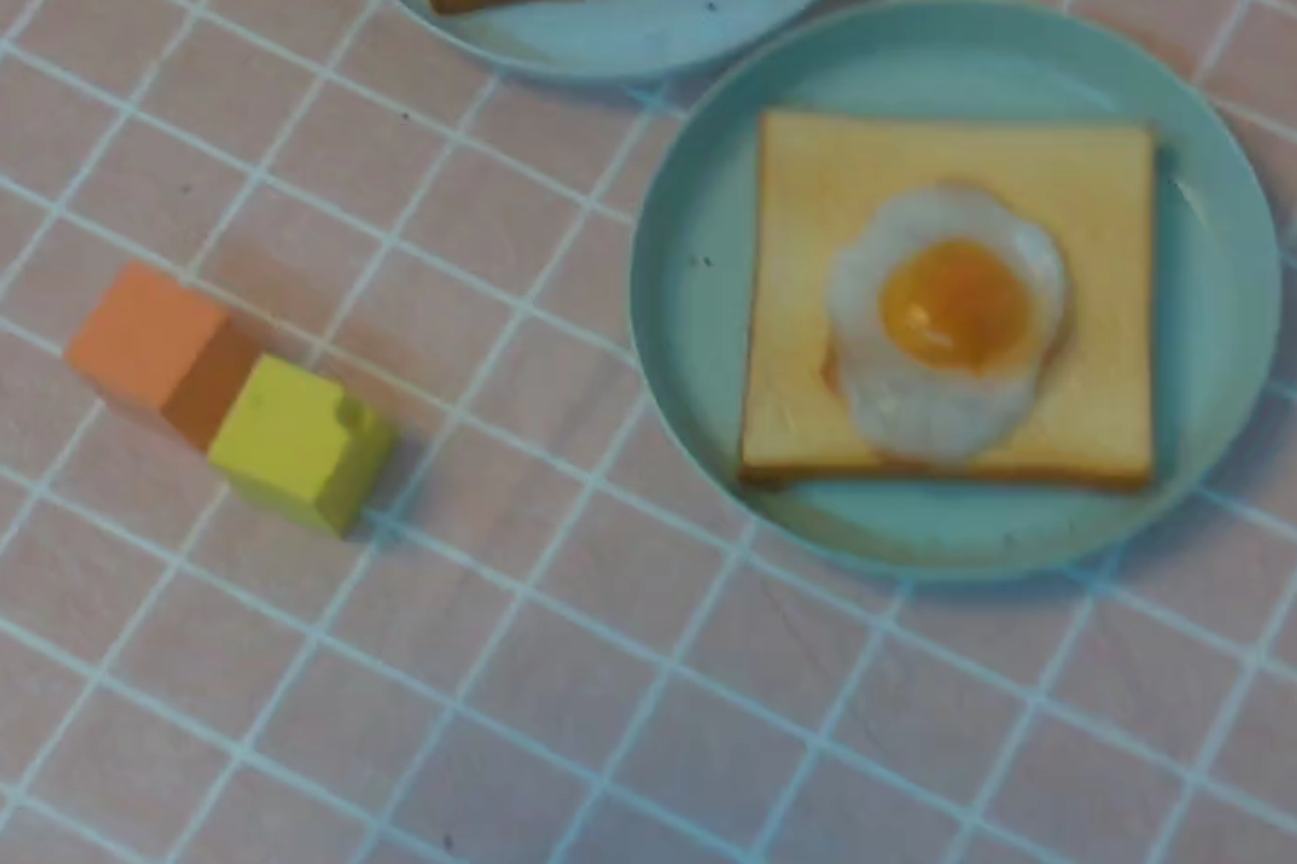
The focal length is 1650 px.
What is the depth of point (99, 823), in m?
0.48
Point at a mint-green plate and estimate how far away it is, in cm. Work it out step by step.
Position in the image: (906, 57)
Edges: (632, 289), (1279, 289)
Span in pixels = 1279 - 632 = 647 px
Actual span ≈ 19.0 cm
Depth = focal length × actual span / span in pixels = 1650 × 19.0 / 647 = 48.5 cm
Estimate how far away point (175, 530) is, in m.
0.50
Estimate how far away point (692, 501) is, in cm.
49.4
